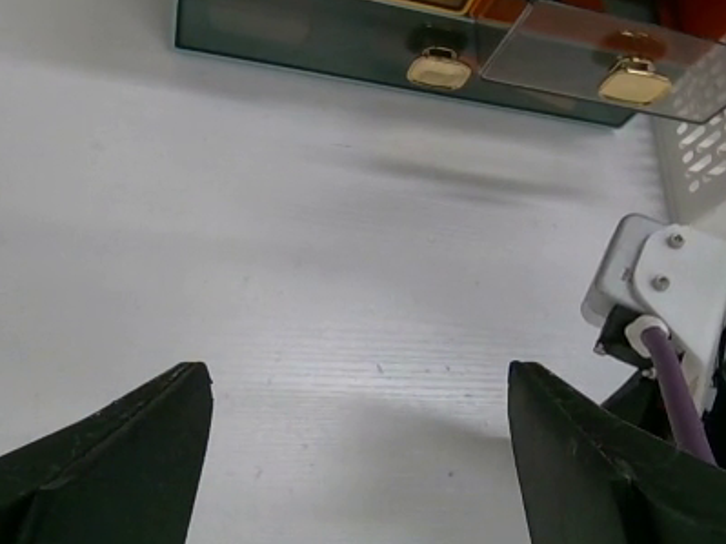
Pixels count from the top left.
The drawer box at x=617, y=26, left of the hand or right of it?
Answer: right
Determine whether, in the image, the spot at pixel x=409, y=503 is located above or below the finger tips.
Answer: below
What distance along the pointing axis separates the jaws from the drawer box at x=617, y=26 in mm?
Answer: 260
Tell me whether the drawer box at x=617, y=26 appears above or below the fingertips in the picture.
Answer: above
